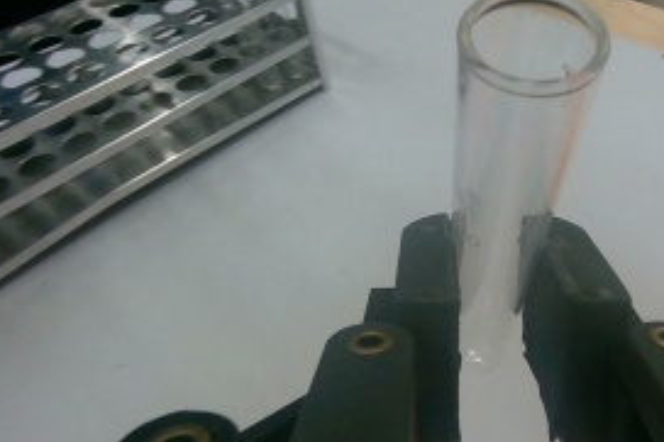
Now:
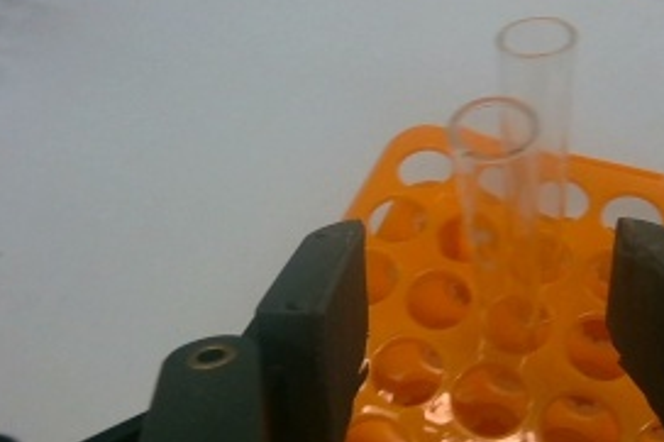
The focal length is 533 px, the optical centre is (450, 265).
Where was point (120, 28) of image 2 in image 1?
[436, 89]
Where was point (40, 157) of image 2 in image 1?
[373, 191]
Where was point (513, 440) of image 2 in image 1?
out of view
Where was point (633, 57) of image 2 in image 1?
out of view
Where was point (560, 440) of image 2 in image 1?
out of view
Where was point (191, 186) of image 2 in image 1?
hidden
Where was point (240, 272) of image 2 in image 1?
hidden
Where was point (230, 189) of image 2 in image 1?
hidden
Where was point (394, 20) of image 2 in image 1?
out of view
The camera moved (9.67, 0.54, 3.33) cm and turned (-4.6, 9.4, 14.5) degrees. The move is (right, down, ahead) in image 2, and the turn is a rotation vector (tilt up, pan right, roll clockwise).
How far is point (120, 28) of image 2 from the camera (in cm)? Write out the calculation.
Same point in image 1: (436, 89)
Lens distortion: small
Corrected for the turn = (436, 89) rotated by (4.6, -9.4, -14.5) degrees = (294, 56)
Parallax in x = 294 - 120 = 174 px
Pixels from centre = 294 - 450 = -156 px
Depth = (focal length * move right - pixels from centre * move ahead) / parallax = (533 * 9.67 - (-156) * 3.33) / 174 = (5154.11 - (-519.48)) / 174 = 5673.59 / 174 = 32.6 cm
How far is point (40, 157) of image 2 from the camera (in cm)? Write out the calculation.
Same point in image 1: (373, 191)
Lens distortion: small
Corrected for the turn = (373, 191) rotated by (4.6, -9.4, -14.5) degrees = (257, 178)
Parallax in x = 257 - 40 = 217 px
Pixels from centre = 257 - 450 = -193 px
Depth = (focal length * move right - pixels from centre * move ahead) / parallax = (533 * 9.67 - (-193) * 3.33) / 217 = (5154.11 - (-642.69)) / 217 = 5796.8 / 217 = 26.7 cm
